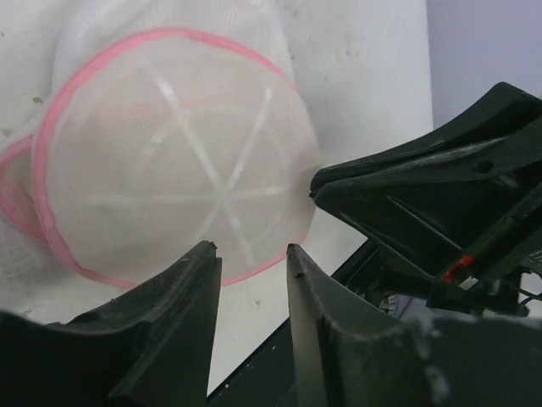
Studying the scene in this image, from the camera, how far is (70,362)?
0.138ft

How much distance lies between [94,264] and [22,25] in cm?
11.5

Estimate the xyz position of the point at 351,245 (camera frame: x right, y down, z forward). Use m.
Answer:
(0.093, 0.049, 0.425)

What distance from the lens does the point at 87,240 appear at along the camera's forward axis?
16.2cm

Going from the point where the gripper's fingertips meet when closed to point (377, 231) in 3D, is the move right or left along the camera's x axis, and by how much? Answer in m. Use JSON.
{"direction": "right", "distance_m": 0.066}

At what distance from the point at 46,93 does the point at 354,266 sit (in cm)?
35.0

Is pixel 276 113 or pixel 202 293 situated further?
pixel 276 113

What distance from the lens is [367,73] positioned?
0.42 m

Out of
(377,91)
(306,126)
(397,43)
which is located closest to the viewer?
(306,126)

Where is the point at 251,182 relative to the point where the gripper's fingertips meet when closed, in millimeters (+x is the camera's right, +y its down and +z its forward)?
(-2, -30, 46)

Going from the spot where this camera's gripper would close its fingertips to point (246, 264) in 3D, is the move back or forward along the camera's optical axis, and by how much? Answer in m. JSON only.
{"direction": "forward", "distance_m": 0.063}

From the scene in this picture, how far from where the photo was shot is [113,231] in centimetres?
16.6

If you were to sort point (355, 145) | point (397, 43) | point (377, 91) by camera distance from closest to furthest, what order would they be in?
point (355, 145)
point (377, 91)
point (397, 43)

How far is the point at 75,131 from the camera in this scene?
0.478 ft

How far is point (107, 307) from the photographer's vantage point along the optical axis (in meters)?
0.08

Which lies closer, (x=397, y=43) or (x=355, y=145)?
(x=355, y=145)

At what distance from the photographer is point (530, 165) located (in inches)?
6.72

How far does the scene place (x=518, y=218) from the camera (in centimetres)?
17.7

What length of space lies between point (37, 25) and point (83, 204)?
91mm

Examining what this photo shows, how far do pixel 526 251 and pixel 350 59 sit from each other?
28.0 centimetres

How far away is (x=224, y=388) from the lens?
0.28 m

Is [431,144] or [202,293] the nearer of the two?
[202,293]

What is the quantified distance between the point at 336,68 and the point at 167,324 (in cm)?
35.3

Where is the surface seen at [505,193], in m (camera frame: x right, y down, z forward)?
(0.113, -0.005, 0.177)

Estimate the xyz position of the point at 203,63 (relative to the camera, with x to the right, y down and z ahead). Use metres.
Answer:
(-0.032, -0.066, 0.173)

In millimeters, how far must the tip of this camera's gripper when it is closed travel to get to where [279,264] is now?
178
